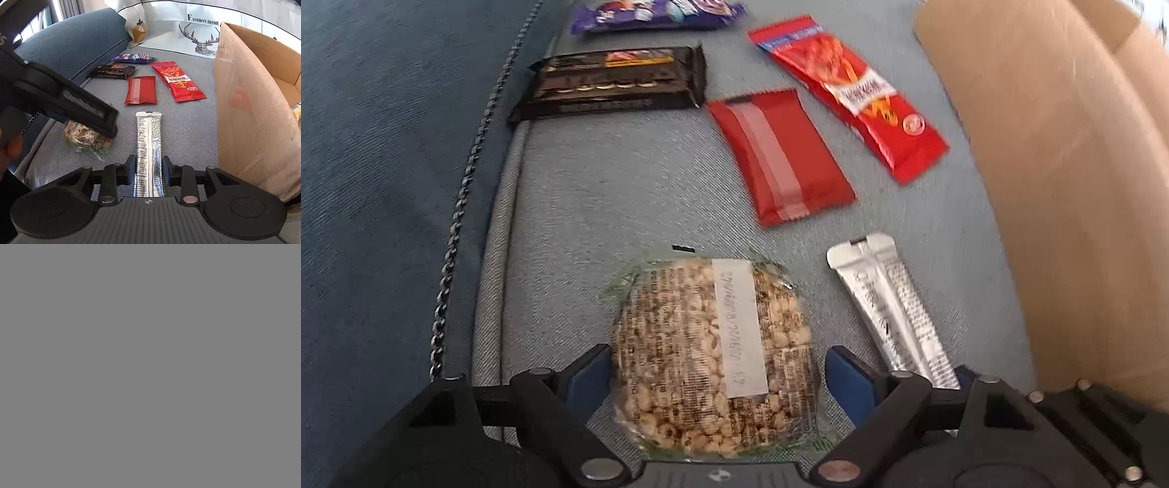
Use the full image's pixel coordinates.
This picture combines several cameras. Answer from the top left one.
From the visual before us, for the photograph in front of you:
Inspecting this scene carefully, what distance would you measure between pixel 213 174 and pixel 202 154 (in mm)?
101

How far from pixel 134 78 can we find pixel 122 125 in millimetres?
117

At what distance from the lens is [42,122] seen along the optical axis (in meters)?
0.208

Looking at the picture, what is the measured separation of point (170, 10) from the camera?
39.1 centimetres

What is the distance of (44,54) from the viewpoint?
0.581 ft

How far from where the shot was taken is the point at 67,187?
6.0 cm

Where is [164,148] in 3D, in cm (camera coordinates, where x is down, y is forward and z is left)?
(3.0, 18.5, -2.0)

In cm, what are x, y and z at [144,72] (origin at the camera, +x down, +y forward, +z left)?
(-12.4, 31.0, 1.1)

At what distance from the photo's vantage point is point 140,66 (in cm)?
32.8

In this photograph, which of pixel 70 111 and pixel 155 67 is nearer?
pixel 70 111

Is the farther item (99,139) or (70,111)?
(99,139)

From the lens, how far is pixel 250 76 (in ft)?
0.302

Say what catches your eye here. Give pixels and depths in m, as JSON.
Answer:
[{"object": "white deer-print bag", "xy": [197, 34], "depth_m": 0.434}, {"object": "long silver sachet", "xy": [149, 148], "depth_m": 0.157}, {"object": "open cardboard box", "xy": [250, 105], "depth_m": 0.093}]

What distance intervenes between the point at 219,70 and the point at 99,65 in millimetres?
285

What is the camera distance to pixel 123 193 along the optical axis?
0.139 m

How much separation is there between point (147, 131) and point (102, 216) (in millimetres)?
140

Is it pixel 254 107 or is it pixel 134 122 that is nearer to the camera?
pixel 254 107

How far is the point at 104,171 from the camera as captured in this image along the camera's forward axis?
0.273ft
